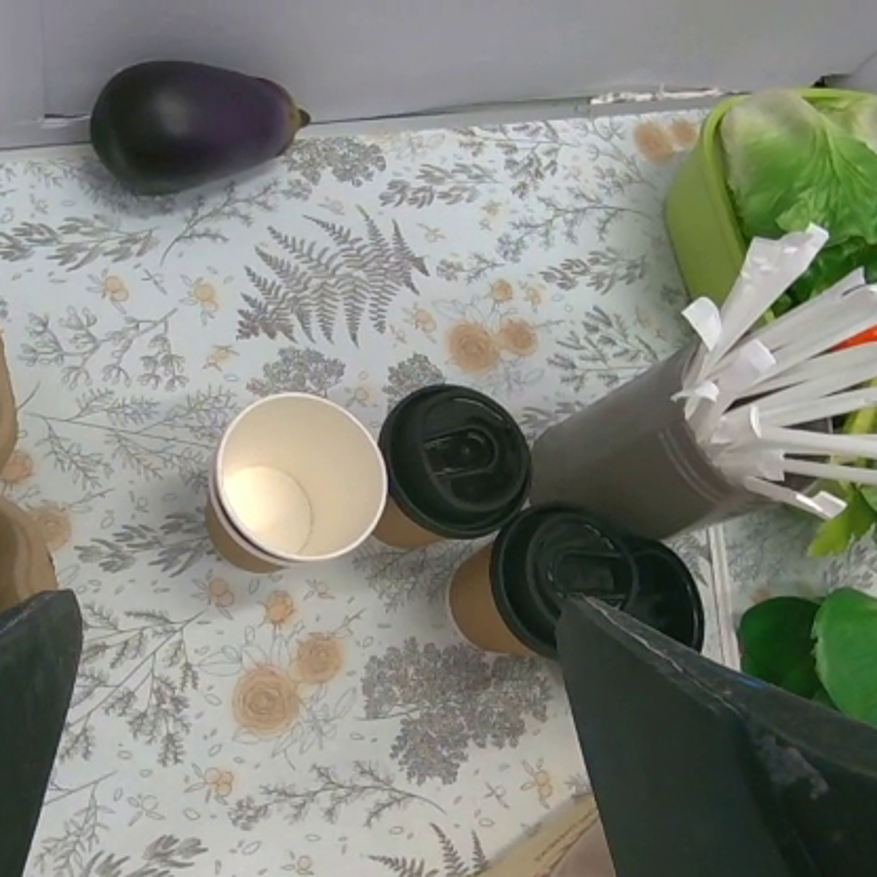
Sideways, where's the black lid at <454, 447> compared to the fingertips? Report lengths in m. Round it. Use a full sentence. The left/right gap between the gripper fingers and the black lid at <454, 447> measures 0.07m to the right.
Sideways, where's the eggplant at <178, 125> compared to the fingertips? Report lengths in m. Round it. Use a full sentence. The left/right gap between the gripper fingers and the eggplant at <178, 125> measures 0.09m to the left.
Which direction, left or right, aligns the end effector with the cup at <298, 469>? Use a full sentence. In this image, the cup at <298, 469> sits on the gripper's left.
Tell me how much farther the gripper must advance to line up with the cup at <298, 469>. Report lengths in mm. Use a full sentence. For the fingertips to be even with the cup at <298, 469>, the arm must advance 251mm.
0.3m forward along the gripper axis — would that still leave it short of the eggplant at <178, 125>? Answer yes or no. yes
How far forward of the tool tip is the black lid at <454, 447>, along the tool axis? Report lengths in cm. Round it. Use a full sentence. To be level with the black lid at <454, 447>, the gripper must still advance 23cm.
